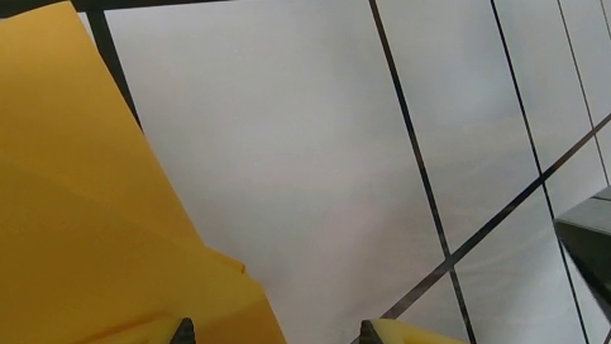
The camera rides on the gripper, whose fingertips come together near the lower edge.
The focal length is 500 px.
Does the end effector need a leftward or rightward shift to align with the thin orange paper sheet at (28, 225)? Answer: Left.
